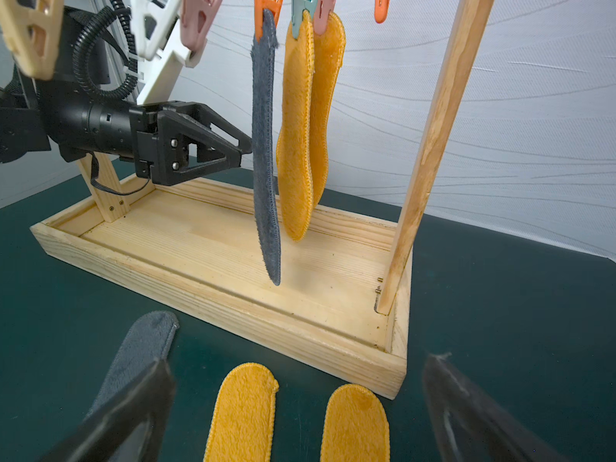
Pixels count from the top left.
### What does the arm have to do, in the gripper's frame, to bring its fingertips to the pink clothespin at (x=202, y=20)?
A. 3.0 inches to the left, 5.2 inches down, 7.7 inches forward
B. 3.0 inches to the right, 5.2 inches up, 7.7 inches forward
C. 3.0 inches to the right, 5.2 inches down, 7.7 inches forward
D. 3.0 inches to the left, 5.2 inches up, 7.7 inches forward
D

